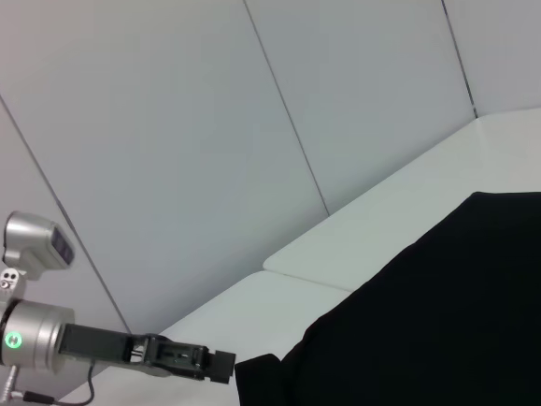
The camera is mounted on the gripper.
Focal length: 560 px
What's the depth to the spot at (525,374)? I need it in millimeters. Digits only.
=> 446
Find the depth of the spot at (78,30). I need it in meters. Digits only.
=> 0.773
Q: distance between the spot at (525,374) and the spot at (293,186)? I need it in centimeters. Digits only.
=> 56.7
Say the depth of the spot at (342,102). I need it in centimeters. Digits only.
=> 99.3
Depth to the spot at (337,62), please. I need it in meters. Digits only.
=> 0.977
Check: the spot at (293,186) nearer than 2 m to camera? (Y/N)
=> Y
